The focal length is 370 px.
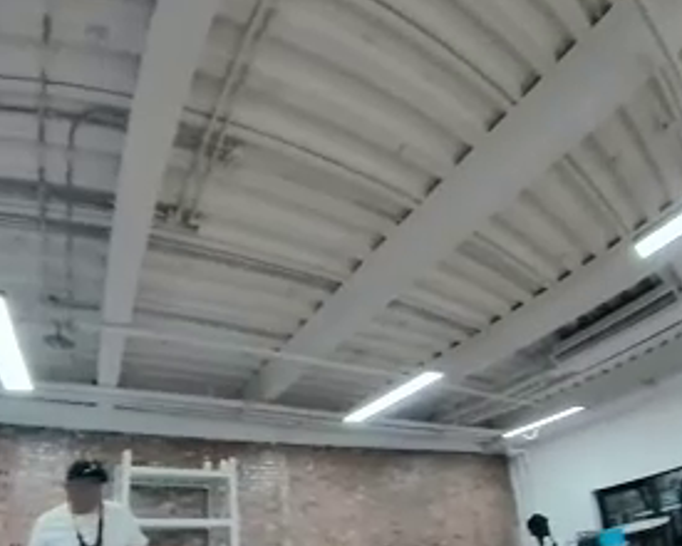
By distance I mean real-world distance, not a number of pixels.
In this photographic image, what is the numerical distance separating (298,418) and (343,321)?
9.831 ft

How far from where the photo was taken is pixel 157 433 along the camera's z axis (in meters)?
5.26

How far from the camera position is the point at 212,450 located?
232.19 inches

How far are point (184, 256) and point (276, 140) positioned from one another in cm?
153.3

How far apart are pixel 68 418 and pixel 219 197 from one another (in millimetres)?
4337

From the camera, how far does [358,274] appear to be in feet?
15.37

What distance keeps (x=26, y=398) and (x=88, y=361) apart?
4.365 ft

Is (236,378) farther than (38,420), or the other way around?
(236,378)

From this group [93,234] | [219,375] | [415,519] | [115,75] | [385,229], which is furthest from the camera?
[415,519]

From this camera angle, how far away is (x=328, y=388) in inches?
275.22

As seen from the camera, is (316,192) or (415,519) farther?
(415,519)

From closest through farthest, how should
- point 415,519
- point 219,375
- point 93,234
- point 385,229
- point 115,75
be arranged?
point 115,75 < point 93,234 < point 385,229 < point 219,375 < point 415,519

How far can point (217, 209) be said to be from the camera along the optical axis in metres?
3.44

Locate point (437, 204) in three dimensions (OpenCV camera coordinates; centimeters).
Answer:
(93.5, -67.2, 394.4)

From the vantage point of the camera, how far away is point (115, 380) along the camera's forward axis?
173.77 inches

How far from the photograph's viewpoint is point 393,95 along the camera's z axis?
3.05 meters

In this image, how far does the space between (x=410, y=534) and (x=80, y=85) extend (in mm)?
9913

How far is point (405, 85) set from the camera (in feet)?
9.87

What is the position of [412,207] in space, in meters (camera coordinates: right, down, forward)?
(0.715, -0.659, 4.050)

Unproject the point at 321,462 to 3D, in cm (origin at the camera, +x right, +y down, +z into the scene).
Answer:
(-26.5, 391.7, 729.5)

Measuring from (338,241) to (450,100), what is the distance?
170.1 centimetres

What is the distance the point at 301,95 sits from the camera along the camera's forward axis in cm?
288.1

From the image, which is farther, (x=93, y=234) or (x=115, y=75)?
(x=93, y=234)
